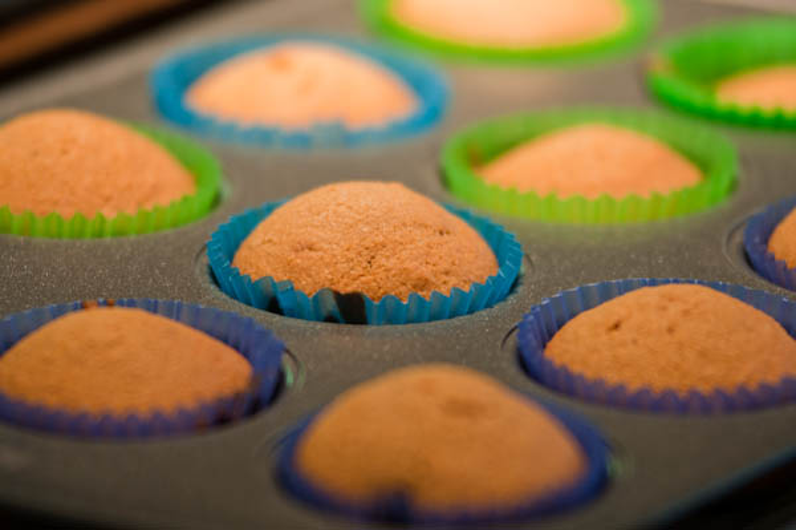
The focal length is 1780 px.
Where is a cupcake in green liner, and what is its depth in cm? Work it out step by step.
Location: (591, 166)
Opposite edges: (442, 164), (736, 166)
Apparent span = sqrt((736 - 442)^2 + (166 - 164)^2) = 294 px
Real span: about 7.4 cm
Depth = focal length * real span / apparent span = 1780 * 7.4 / 294 = 44.8 cm
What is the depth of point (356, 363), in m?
0.355
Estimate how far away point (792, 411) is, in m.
0.339
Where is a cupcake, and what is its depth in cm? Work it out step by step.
Location: (365, 257)
Opposite edges: (208, 251), (519, 262)
Apparent span = sqrt((519 - 208)^2 + (262 - 251)^2) = 311 px
Real span: about 6.7 cm
Depth = focal length * real span / apparent span = 1780 * 6.7 / 311 = 38.3 cm
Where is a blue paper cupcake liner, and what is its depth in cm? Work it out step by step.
Location: (356, 300)
Opposite edges: (215, 276), (512, 284)
Apparent span = sqrt((512 - 215)^2 + (284 - 276)^2) = 297 px
Real span: about 6.3 cm
Depth = focal length * real span / apparent span = 1780 * 6.3 / 297 = 37.8 cm
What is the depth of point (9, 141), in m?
0.421
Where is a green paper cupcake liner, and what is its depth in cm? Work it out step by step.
Location: (583, 206)
Opposite edges: (442, 166), (736, 169)
Apparent span = sqrt((736 - 442)^2 + (169 - 166)^2) = 294 px
Real span: about 7.4 cm
Depth = focal length * real span / apparent span = 1780 * 7.4 / 294 = 44.8 cm
